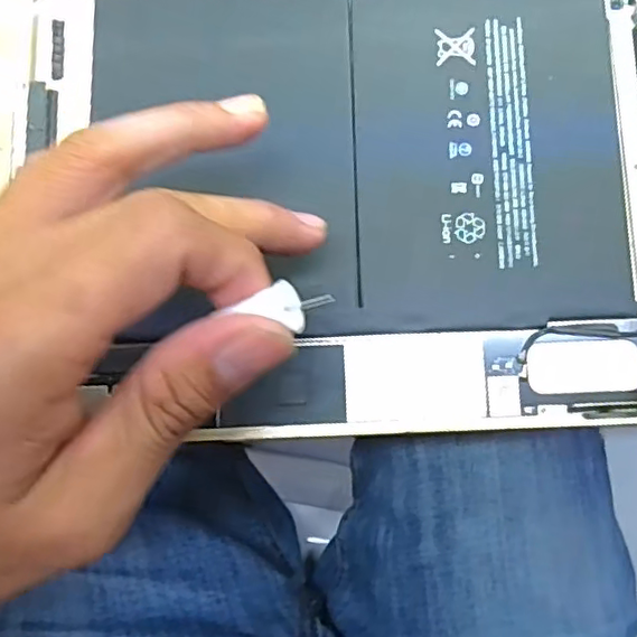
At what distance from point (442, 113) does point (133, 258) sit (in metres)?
0.135

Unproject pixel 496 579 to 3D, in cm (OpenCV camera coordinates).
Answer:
(9.0, 13.0, 32.7)

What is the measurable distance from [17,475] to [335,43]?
0.568 feet

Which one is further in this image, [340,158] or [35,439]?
[340,158]

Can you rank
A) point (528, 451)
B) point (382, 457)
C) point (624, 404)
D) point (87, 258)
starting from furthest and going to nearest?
point (382, 457) > point (528, 451) > point (624, 404) > point (87, 258)

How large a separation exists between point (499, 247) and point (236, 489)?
10.33 inches

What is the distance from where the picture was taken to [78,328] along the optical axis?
128 millimetres

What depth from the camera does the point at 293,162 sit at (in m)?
0.220

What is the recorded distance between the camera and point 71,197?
6.12 inches

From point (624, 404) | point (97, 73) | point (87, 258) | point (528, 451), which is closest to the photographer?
point (87, 258)

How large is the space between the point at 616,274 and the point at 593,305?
0.013m

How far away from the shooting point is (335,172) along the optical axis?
221 mm

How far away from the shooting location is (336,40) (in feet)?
0.747

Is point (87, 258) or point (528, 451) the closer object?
point (87, 258)

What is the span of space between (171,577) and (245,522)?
0.170 ft

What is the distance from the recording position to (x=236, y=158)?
21.7cm

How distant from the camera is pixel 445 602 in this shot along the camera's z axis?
13.32 inches

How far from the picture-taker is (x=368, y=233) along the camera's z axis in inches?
8.60

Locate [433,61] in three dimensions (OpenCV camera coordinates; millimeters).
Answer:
(41, -92, 223)

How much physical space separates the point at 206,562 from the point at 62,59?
0.279m

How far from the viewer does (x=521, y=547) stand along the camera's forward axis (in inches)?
12.86

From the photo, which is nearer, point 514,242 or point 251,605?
point 514,242

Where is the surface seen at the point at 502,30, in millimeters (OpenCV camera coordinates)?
(66, -104, 223)
